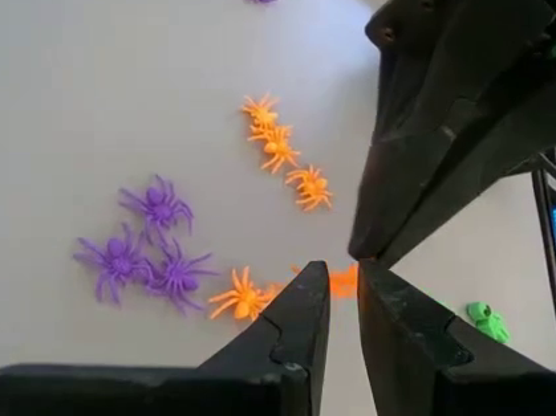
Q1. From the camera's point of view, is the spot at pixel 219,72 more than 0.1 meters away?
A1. yep

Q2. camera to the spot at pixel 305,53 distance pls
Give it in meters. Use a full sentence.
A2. Seen from the camera, the spot at pixel 305,53 lies at a depth of 0.310 meters.

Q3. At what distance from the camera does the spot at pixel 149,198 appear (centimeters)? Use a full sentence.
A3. The z-distance from the camera to the spot at pixel 149,198 is 19.8 centimeters.

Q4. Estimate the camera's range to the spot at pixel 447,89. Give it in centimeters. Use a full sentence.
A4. The camera is separated from the spot at pixel 447,89 by 11.1 centimeters.

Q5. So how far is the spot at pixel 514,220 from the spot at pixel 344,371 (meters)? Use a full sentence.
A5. distance from the spot at pixel 514,220 to the spot at pixel 344,371 is roughly 0.257 meters

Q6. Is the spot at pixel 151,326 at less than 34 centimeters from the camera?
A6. yep

